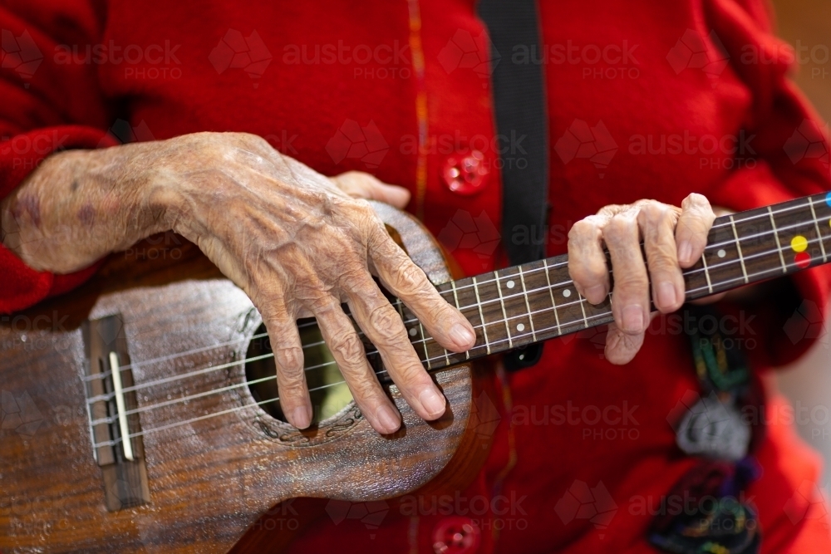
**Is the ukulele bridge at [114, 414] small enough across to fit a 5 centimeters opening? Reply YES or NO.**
YES

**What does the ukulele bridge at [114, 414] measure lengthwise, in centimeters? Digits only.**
9.5

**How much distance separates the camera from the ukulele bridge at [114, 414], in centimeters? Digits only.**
42.4

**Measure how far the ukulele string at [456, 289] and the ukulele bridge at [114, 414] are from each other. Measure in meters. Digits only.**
0.183

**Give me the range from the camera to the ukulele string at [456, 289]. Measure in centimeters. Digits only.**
40.1

